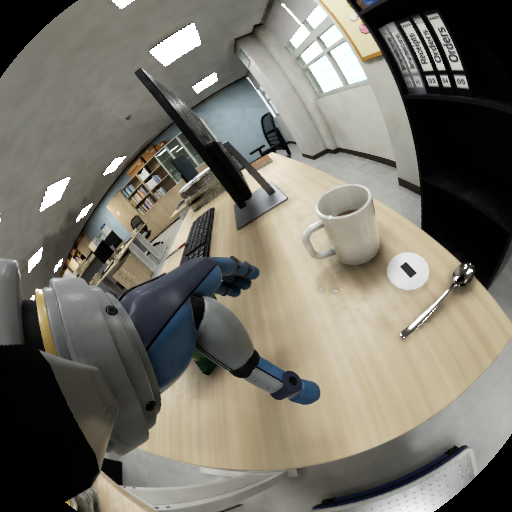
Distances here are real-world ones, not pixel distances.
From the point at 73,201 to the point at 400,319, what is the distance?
16.734ft

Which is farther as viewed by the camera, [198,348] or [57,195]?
[57,195]

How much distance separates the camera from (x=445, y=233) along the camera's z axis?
697mm

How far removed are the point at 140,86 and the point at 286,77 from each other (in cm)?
205.9

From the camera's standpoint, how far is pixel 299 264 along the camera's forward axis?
0.318 meters

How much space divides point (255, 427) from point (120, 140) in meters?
4.263

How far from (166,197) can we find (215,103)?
3.007 meters

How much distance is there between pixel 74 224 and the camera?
382.5cm

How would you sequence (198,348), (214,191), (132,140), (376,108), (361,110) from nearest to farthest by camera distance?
(198,348), (214,191), (376,108), (361,110), (132,140)

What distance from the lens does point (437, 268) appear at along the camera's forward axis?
0.163m

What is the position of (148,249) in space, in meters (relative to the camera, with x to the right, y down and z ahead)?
(-2.065, -0.125, 3.206)

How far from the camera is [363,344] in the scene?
171 millimetres

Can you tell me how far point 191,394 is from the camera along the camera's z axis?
0.773ft

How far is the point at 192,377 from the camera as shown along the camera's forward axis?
0.857 ft

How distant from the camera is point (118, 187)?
4.646 meters

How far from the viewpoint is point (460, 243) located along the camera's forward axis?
1.956ft

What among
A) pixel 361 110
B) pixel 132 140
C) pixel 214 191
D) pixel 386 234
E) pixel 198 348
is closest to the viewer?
pixel 198 348

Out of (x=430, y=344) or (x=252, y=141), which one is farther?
(x=252, y=141)

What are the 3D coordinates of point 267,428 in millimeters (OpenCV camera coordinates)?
(13, 200, 153)

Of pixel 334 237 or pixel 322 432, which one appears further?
pixel 334 237

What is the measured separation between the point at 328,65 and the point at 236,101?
2.591 metres

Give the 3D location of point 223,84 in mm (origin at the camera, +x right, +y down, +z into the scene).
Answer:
(-825, -4352, 3312)

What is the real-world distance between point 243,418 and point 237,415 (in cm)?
1.0
